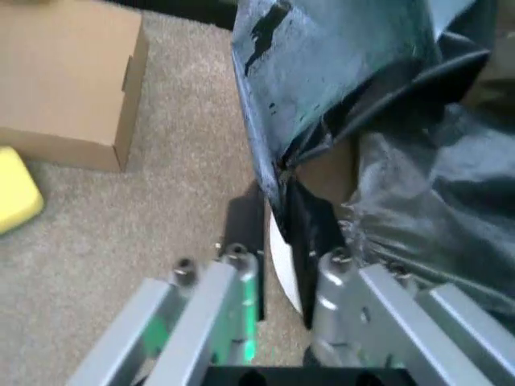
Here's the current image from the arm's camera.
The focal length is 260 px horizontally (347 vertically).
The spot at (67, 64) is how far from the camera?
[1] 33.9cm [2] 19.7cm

1

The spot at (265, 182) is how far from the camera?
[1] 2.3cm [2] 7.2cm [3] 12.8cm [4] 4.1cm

3

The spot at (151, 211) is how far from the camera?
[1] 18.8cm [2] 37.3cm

2

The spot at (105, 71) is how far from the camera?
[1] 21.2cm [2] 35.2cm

2

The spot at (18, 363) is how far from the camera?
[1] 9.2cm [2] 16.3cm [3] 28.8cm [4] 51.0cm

3

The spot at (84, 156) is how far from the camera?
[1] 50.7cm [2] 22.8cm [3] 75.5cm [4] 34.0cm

4

